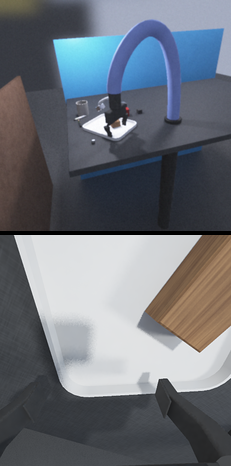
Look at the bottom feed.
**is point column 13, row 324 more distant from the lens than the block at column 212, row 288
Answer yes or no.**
Yes

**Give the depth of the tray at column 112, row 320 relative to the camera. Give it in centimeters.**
Approximately 11.5 centimeters.

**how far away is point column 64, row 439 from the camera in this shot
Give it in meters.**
1.914 meters, roughly.

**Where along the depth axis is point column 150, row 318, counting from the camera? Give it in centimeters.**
Point column 150, row 318 sits about 11.7 centimeters away.

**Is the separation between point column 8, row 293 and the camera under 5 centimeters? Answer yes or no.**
No

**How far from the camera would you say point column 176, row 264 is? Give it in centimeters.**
Approximately 9.7 centimeters.

